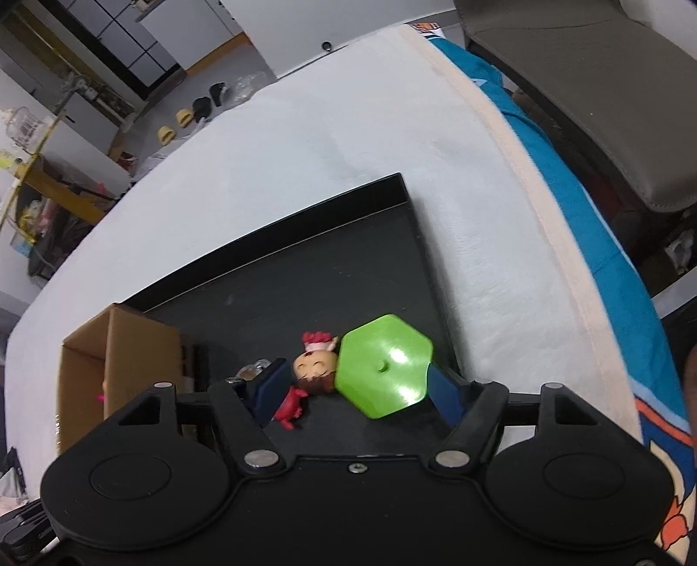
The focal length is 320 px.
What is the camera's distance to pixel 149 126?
6.216 ft

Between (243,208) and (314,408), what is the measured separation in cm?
23.8

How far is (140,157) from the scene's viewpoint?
1695 millimetres

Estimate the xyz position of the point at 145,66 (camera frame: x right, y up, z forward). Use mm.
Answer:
(-1993, 2086, 2017)

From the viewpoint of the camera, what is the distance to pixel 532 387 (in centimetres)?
17.6

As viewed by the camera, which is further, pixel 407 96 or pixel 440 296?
pixel 407 96

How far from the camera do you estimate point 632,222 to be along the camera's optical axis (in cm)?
23.0

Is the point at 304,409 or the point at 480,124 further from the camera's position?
the point at 480,124

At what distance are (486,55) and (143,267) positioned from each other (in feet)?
1.943

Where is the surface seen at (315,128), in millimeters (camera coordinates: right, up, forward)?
(-49, 188, 345)

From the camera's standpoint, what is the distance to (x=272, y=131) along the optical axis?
14.97 inches

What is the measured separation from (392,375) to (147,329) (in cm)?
20.8

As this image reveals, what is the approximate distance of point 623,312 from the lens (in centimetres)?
16.5

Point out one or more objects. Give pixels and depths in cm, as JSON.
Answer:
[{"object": "box", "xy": [113, 348], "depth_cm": 19.7}, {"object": "tray", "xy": [304, 279], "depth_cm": 27.2}]

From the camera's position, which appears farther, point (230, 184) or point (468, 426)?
point (230, 184)

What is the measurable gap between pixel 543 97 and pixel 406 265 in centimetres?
27.8

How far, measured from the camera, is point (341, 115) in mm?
334

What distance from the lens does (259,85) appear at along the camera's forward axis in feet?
3.787
